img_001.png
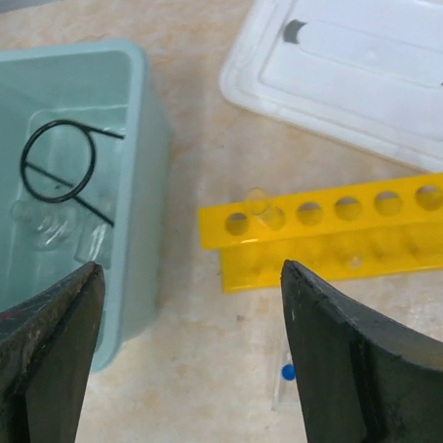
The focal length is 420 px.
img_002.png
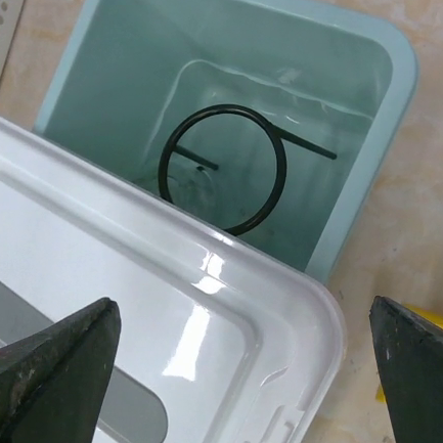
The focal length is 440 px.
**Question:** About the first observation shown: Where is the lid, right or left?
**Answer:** right

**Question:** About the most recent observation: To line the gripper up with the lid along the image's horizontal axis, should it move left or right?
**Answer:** left

